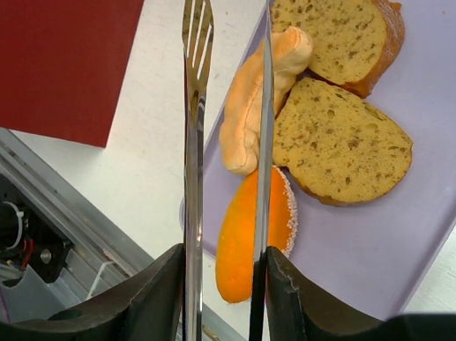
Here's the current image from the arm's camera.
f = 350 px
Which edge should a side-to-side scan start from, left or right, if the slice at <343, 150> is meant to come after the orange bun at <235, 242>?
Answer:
Left
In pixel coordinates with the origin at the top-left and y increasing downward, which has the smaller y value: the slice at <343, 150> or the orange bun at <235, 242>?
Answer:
The slice
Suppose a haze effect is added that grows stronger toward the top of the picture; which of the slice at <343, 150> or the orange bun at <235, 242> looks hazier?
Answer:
The slice
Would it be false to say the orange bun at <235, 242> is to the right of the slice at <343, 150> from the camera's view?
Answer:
Yes
